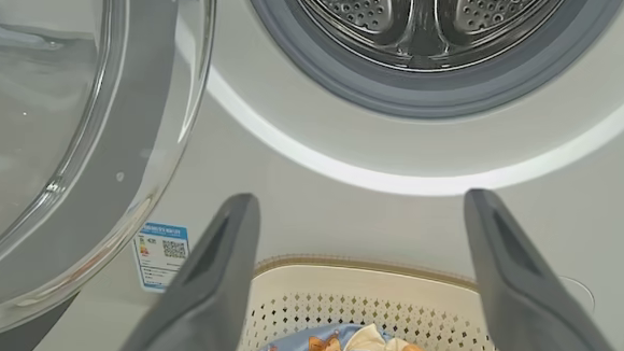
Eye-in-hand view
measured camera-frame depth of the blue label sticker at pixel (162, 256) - 55.8cm
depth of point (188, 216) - 52.1cm
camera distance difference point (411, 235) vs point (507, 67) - 9.4cm
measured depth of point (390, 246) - 50.4cm
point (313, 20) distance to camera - 42.4cm
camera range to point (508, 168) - 44.7cm
